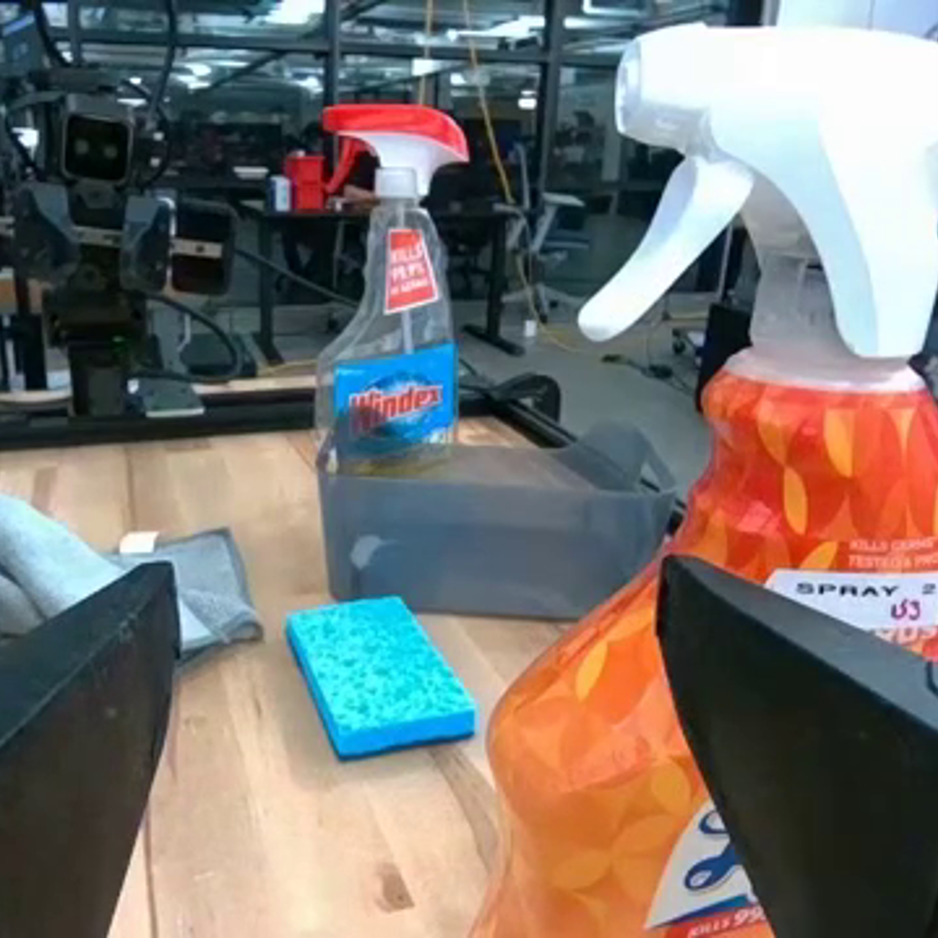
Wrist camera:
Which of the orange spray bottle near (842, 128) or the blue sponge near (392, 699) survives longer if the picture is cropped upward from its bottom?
the orange spray bottle
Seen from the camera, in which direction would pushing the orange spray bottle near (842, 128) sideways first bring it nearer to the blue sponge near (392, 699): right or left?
left
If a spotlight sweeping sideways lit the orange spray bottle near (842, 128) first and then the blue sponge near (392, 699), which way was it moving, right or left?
left
